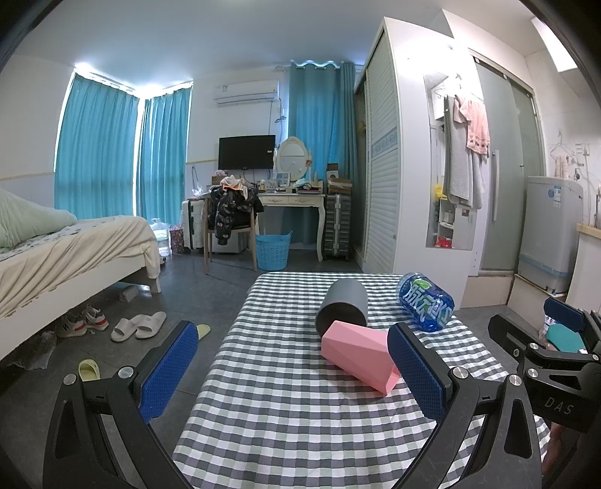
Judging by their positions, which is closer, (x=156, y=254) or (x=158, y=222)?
(x=156, y=254)

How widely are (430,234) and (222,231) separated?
148.0cm

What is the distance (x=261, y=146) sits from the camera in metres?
2.60

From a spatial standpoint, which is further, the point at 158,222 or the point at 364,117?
the point at 158,222

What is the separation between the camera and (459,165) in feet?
3.38

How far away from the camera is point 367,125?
1.95 metres

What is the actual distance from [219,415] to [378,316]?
0.30 metres

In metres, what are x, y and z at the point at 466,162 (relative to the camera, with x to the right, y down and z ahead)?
(1.050, -0.571, 1.007)

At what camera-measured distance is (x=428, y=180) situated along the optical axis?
1.13 metres

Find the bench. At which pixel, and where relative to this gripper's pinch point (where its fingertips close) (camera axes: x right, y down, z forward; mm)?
(286, 414), offset (-6, 119, 61)

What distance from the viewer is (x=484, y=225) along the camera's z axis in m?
1.18

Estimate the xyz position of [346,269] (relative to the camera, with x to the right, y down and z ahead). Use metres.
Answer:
(0.536, 0.114, 2.235)

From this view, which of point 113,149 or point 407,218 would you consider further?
point 113,149

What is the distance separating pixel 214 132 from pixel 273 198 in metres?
1.37

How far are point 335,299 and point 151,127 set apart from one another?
3943mm

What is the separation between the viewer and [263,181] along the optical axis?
8.696 feet

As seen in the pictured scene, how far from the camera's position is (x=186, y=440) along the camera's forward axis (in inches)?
5.70

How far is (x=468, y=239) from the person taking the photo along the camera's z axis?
47.92 inches
